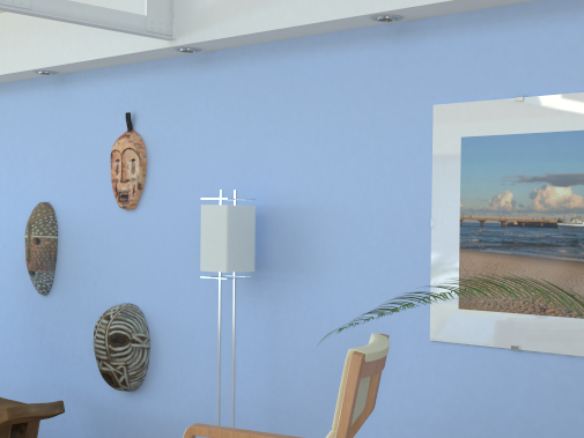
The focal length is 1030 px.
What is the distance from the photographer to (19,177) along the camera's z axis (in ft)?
20.1

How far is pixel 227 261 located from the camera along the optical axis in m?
4.53

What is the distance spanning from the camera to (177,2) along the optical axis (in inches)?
191

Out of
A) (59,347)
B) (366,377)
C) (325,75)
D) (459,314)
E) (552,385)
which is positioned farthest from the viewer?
(59,347)

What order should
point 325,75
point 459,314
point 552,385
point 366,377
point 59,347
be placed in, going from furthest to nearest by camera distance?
point 59,347, point 325,75, point 459,314, point 552,385, point 366,377

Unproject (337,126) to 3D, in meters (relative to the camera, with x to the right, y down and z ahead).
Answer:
(0.19, -0.40, 4.43)

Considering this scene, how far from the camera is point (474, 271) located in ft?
12.9

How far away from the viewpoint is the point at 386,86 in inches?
167

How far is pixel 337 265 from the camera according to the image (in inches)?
174

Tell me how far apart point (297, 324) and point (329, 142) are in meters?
0.82

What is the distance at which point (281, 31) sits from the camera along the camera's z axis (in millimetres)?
4458

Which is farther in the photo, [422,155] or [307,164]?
[307,164]

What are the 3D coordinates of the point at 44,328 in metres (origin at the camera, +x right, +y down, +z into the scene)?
(-1.43, 0.64, 5.93)

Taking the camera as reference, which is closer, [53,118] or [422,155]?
[422,155]

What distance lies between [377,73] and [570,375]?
1470 mm

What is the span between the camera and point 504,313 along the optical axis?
3840 millimetres

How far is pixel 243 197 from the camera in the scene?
190 inches

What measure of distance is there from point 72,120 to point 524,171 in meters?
2.89

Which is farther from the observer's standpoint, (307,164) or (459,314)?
(307,164)

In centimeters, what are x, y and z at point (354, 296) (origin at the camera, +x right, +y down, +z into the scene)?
(27, 33, 435)

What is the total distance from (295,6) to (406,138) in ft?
2.42

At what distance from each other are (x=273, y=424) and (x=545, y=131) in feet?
6.12

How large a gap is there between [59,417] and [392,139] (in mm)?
2778
